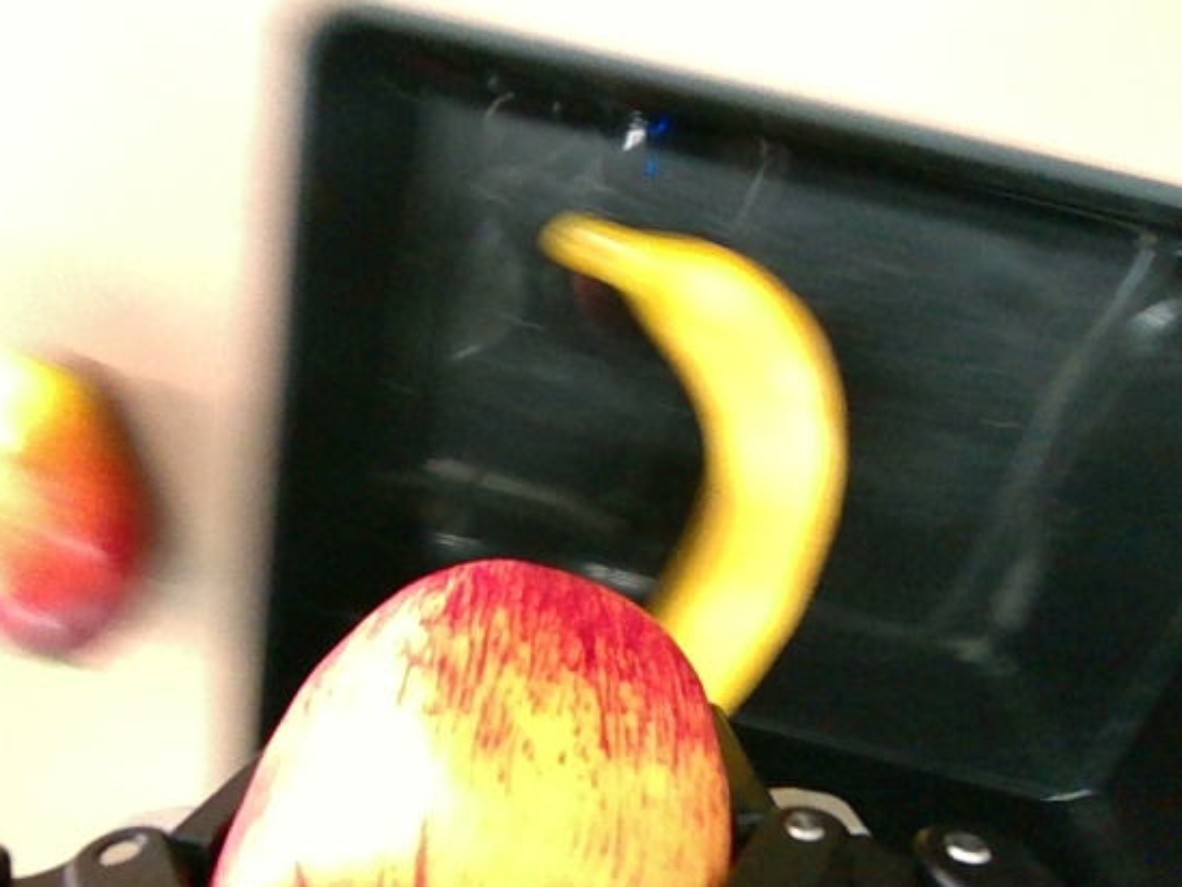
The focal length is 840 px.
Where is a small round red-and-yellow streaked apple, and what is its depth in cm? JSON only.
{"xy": [482, 771], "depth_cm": 9.1}
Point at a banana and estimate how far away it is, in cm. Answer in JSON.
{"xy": [760, 445], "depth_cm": 25.9}
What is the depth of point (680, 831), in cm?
9.8
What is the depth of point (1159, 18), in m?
0.236
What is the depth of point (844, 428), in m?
0.290
